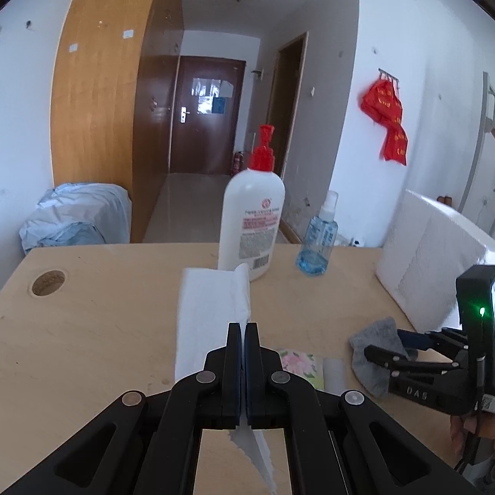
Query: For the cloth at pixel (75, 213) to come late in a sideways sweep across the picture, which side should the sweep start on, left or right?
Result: right
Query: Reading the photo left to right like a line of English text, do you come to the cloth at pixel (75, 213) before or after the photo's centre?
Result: before
